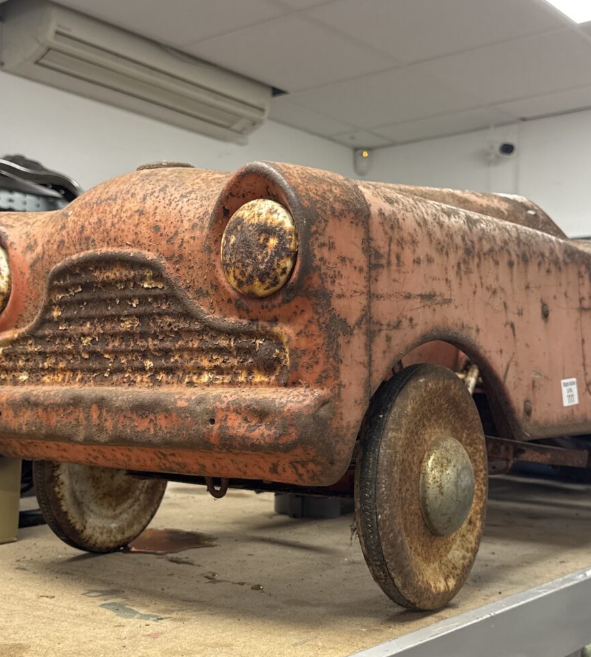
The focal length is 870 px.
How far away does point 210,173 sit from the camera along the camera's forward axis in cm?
112

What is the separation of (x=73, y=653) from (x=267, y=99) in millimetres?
4193

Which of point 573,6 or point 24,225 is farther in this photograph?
point 573,6

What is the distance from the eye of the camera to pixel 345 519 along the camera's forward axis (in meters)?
1.79

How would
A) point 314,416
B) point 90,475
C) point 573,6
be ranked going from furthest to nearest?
point 573,6, point 90,475, point 314,416

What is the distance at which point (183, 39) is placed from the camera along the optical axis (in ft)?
13.2

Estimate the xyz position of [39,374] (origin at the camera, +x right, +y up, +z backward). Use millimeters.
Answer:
(-334, -61, -1133)

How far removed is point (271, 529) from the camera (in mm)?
1603

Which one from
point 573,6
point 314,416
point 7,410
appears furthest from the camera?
point 573,6

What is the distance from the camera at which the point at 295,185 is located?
89 cm

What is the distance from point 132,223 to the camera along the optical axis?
1.04 m

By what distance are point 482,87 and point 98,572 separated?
409 cm

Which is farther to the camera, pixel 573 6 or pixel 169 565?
pixel 573 6

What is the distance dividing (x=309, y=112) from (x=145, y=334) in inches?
170

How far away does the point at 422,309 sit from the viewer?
101 cm

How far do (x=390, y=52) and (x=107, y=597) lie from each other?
3.58m

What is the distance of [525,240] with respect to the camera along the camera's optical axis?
4.05ft

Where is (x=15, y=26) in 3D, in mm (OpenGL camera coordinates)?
(-1218, 1310, -3780)

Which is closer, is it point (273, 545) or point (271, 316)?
point (271, 316)

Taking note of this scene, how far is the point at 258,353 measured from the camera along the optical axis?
0.93 m

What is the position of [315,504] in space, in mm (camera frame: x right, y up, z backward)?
(39, -350, -1734)

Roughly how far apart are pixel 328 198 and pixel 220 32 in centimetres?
329

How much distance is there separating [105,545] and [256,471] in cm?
52
